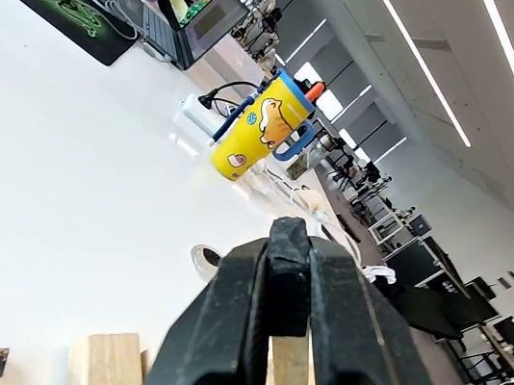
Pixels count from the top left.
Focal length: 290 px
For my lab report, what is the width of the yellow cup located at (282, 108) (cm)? Probably around 8.1 cm.
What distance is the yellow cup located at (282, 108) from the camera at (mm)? 496 mm.
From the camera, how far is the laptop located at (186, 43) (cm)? About 88.1 cm from the camera.
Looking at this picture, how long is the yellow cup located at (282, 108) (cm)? close to 20.2 cm
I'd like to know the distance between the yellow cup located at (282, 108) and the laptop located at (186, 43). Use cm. Straight line: 59.7 cm.
